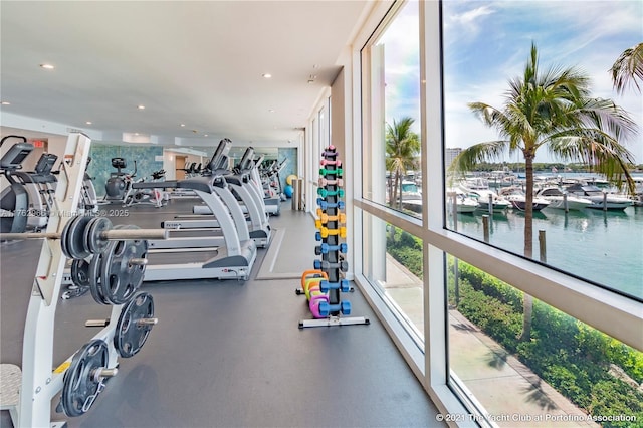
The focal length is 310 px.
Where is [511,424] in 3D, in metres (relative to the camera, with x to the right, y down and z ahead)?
(0.81, 0.89, 1.30)

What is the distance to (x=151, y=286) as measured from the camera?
337 centimetres

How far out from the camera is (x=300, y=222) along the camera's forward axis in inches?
299

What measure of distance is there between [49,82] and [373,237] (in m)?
5.68

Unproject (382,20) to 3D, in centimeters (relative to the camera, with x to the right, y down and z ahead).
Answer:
(54, -173, 276)

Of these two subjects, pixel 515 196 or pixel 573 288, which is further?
pixel 515 196

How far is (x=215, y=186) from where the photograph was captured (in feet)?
13.3

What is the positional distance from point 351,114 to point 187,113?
5.34 meters

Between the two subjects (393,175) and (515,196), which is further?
(393,175)

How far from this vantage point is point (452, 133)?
166 cm

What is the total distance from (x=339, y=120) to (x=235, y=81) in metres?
1.96

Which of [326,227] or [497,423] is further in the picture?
[326,227]

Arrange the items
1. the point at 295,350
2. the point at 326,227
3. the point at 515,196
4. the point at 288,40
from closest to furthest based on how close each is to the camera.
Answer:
the point at 515,196 → the point at 295,350 → the point at 326,227 → the point at 288,40

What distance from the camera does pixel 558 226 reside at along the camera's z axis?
1015mm

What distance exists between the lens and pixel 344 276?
3535mm

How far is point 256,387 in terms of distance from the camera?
5.70ft

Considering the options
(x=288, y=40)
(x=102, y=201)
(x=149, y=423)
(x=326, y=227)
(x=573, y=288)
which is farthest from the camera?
(x=102, y=201)

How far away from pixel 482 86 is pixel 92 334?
302cm

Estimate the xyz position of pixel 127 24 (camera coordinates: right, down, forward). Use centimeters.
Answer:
(-185, -180, 294)

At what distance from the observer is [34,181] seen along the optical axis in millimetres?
4961

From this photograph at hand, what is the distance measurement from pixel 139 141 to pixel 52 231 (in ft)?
40.6

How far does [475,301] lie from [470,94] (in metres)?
1.02

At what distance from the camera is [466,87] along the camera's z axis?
1.54m
